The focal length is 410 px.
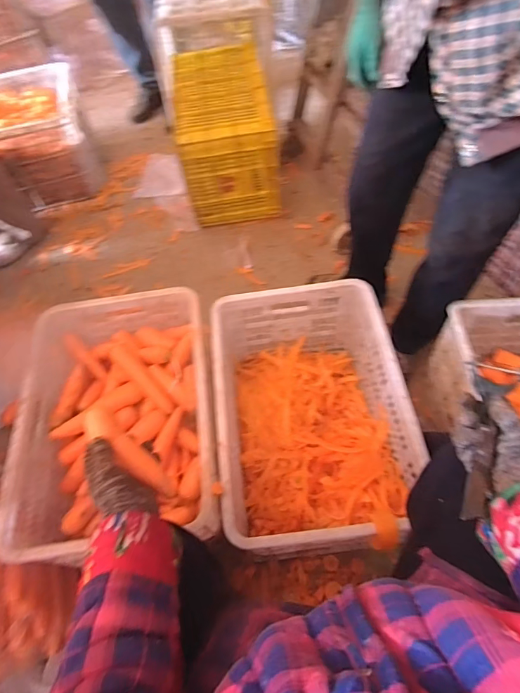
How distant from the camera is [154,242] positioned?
4.733 ft

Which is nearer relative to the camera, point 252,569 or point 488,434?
point 488,434

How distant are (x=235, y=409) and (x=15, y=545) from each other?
465mm

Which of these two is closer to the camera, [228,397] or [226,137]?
[228,397]

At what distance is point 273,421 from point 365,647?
660mm

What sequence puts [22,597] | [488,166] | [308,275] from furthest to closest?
[308,275], [22,597], [488,166]

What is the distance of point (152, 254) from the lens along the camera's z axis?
1.41 meters

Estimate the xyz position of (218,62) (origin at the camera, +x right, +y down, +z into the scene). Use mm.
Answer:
(-138, -955, 1377)

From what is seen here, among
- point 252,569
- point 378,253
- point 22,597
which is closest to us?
point 22,597

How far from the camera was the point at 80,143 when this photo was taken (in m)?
1.48

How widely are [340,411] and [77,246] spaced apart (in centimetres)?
110.8

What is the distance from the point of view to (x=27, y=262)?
4.784 feet

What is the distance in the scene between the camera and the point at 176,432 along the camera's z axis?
0.87 m

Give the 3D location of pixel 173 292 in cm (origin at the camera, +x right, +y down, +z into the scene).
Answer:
(-19.8, -12.4, 93.5)

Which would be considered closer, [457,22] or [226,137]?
[457,22]

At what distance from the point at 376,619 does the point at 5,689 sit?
829mm

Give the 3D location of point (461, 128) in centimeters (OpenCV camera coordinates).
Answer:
(28.1, -30.4, 57.2)

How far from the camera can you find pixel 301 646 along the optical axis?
0.929ft

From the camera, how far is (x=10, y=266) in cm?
145.4

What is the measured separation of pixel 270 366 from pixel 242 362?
0.10 m

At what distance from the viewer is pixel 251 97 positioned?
4.160 feet

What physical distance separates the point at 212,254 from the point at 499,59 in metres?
1.00

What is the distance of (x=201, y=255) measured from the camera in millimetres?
1375
